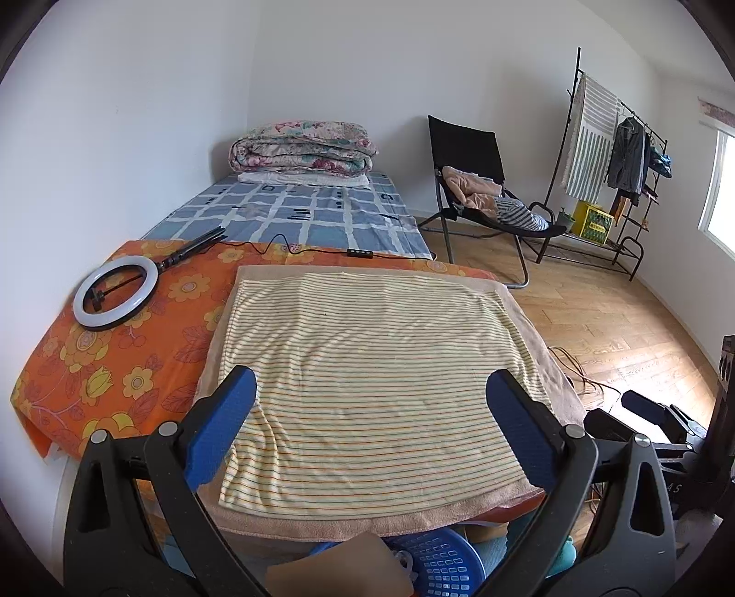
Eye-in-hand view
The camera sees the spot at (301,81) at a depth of 141 cm.
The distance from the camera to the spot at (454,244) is 171 cm.
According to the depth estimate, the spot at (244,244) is 71 cm from the camera.
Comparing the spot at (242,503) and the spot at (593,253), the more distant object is the spot at (593,253).
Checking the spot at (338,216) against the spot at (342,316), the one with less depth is the spot at (342,316).
